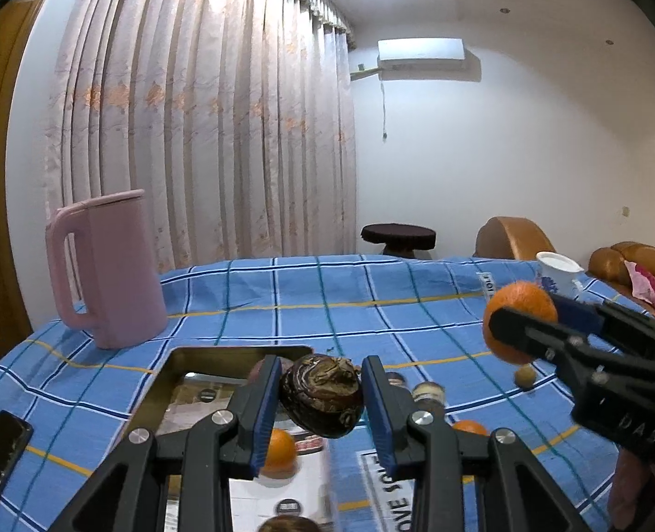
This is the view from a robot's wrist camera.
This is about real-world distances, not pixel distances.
The distance separating point (405, 403) and point (217, 229) is roughly 4.4 ft.
The distance separating point (262, 229) and point (545, 416) is roughly 4.9 ft.
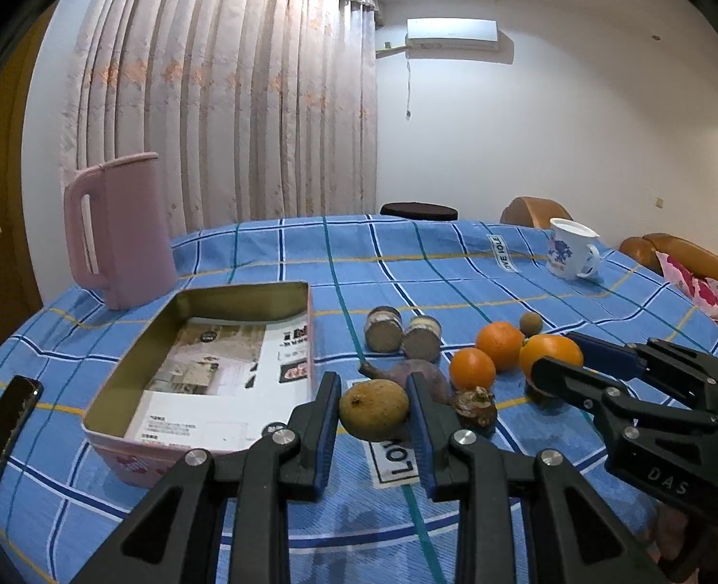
The distance separating point (404, 280) and point (468, 170) is roughly 7.9 ft.
The distance separating point (485, 192) and point (473, 474) is roughly 8.9 ft.
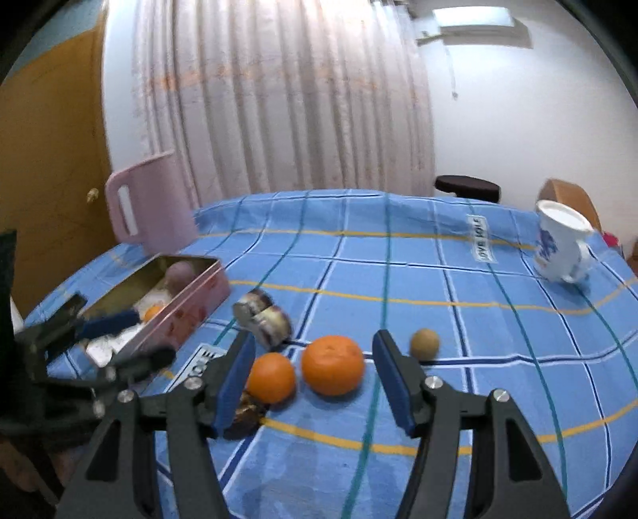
The distance separating point (486, 394) and point (331, 330) is roughly 0.5 ft.
The distance separating point (439, 124) and point (418, 157) is roughly 1.7 ft.
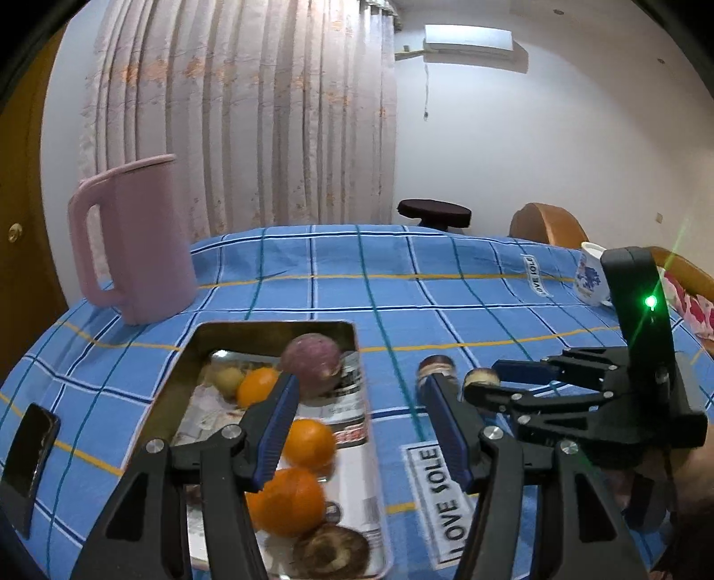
The distance separating point (227, 182) and point (471, 377) is roughly 4.1 ft.
The distance separating point (542, 199) and point (325, 418) is roughly 8.8 ft.
